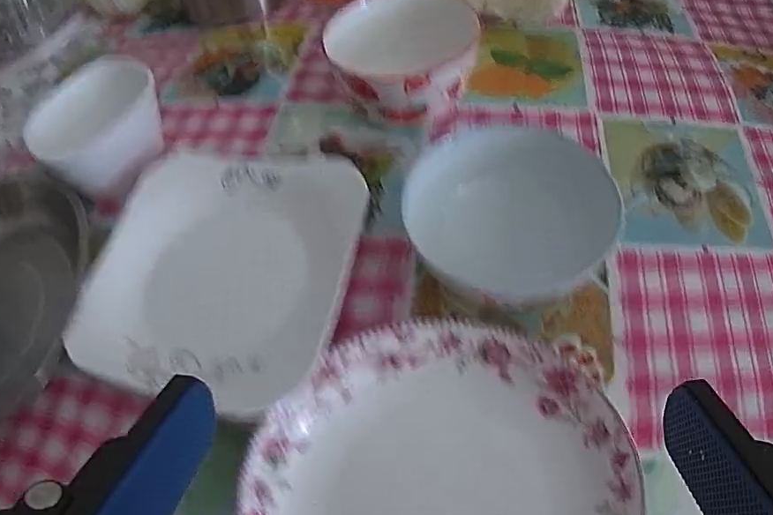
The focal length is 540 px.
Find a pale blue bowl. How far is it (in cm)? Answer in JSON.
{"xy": [513, 218], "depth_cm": 30.5}
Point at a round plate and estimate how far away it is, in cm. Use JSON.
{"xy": [443, 499], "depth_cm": 23.2}
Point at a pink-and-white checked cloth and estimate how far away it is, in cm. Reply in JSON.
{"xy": [679, 77], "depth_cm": 41.9}
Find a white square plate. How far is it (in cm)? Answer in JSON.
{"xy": [226, 270], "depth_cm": 31.4}
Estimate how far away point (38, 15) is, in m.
0.51
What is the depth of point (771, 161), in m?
0.36
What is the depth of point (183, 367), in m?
0.27
